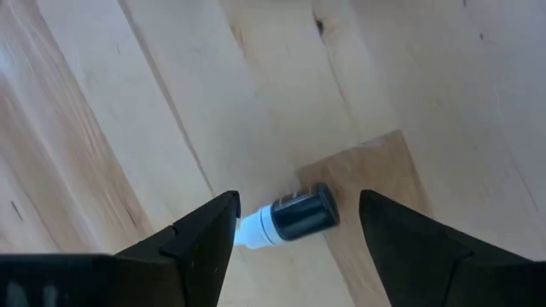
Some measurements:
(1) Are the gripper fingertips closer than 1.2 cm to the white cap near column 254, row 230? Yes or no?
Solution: No.
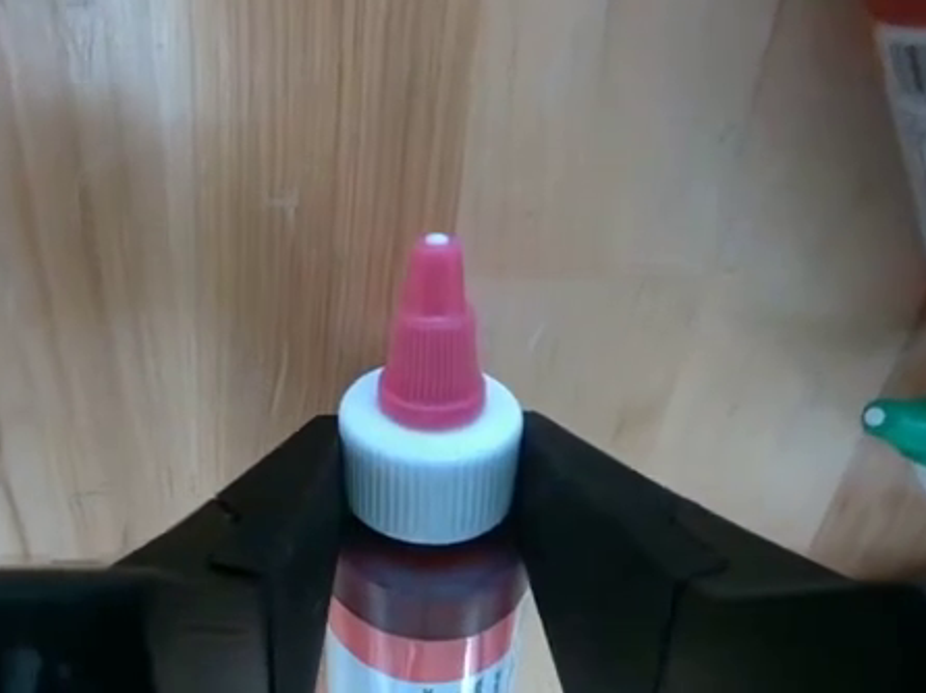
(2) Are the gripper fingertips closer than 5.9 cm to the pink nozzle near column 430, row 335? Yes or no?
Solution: Yes.
